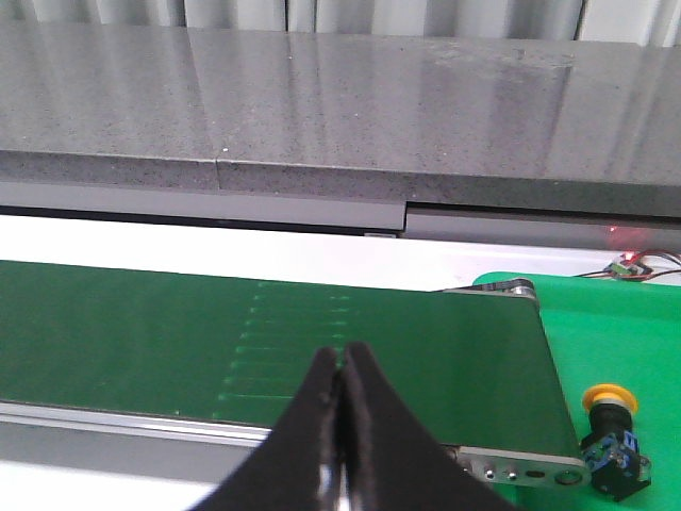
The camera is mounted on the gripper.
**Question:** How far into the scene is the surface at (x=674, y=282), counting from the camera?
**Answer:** 22.2 inches

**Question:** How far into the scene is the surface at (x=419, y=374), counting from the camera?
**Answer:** 14.8 inches

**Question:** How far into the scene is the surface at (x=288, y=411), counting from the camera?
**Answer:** 3.4 inches

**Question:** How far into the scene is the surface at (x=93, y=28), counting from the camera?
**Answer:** 41.5 inches

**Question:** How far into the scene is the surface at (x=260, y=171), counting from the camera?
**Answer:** 23.3 inches

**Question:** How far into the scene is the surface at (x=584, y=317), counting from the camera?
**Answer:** 20.4 inches

